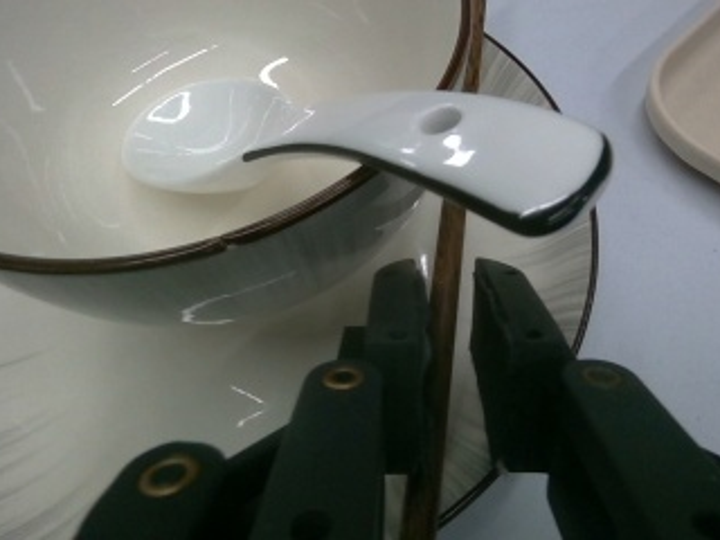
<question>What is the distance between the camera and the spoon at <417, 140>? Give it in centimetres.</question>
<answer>6.3 cm, roughly.</answer>
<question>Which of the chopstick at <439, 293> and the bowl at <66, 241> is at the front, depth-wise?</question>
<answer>The chopstick is closer.</answer>
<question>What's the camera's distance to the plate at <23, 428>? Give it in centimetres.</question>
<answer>The plate at <23, 428> sits about 12.5 cm away.</answer>
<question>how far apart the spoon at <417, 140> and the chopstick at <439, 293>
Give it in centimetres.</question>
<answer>Roughly 4.0 cm.</answer>
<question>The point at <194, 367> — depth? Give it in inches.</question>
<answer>Estimated at 5.2 in.</answer>
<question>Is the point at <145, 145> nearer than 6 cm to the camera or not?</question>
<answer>Nope.</answer>
